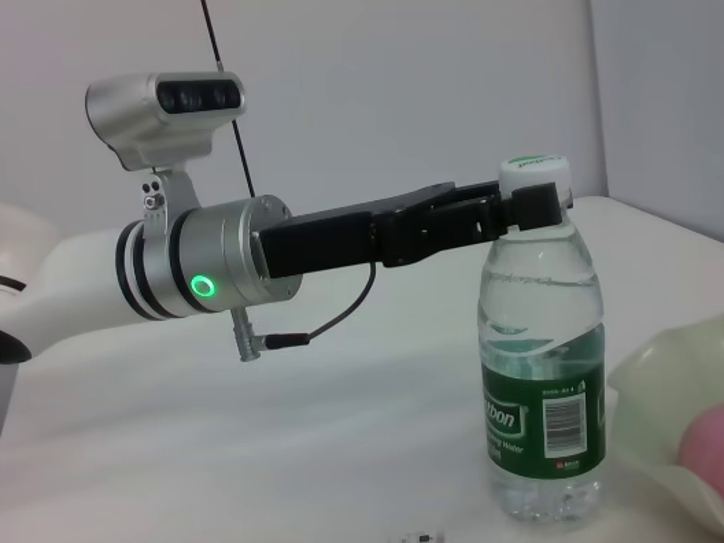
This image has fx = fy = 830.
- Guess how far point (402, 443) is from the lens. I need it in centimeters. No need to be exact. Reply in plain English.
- The range from the camera to point (402, 443) is 51 cm.
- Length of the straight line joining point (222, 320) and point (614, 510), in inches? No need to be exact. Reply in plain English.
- Point (222, 320) and point (614, 510) sit about 17 in from each other.
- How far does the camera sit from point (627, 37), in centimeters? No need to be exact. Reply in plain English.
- The distance from the camera to point (627, 37) is 76 cm.
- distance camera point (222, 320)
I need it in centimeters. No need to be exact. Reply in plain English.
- From where the picture was taken, point (222, 320) is about 74 cm away.
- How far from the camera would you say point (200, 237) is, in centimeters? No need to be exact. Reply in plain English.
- From where the picture was taken, point (200, 237) is about 42 cm away.
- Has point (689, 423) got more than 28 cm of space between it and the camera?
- Yes
